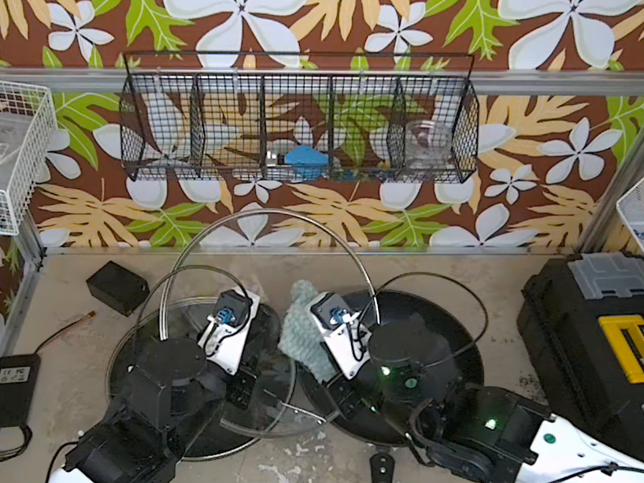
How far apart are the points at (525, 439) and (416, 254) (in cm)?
80.7
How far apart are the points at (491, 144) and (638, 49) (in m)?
0.26
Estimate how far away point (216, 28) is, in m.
0.90
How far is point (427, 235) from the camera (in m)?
1.25
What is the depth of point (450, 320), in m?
1.01
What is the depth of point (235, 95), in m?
0.96
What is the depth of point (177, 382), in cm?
52.5
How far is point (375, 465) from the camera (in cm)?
84.5
